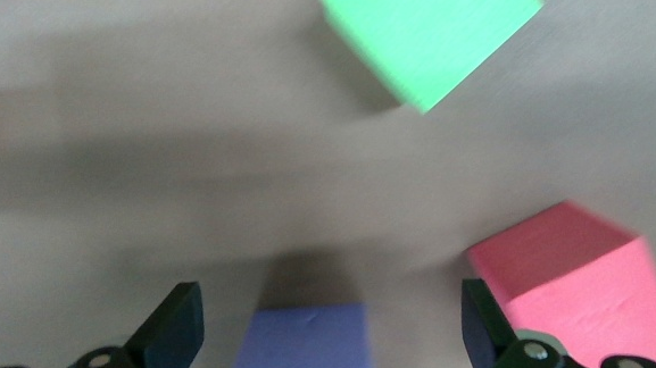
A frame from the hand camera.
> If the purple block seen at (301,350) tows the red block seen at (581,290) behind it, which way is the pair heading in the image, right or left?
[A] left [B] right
A
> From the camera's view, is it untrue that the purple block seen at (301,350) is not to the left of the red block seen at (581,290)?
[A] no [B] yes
B
